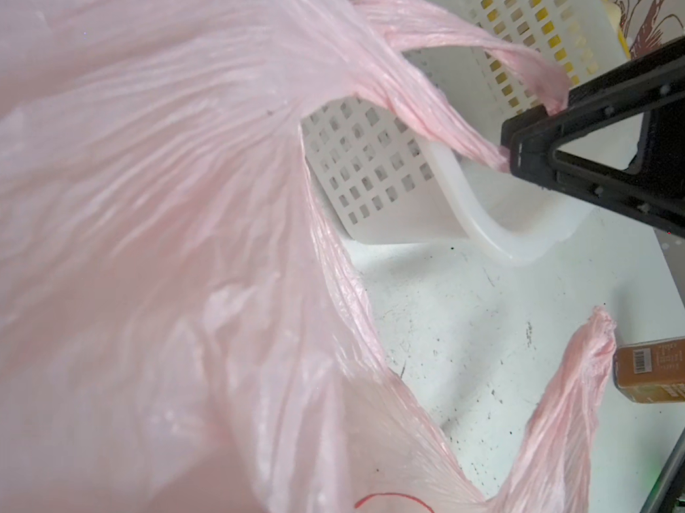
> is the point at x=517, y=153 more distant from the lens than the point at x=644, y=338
No
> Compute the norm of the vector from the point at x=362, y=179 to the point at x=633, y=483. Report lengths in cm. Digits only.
37.1
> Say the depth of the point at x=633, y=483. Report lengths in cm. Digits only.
39.2
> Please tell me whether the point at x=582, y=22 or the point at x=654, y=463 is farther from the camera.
point at x=654, y=463
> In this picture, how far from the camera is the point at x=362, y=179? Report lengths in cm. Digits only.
23.4
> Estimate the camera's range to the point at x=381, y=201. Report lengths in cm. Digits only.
23.1
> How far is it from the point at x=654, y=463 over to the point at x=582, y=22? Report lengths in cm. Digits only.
37.7
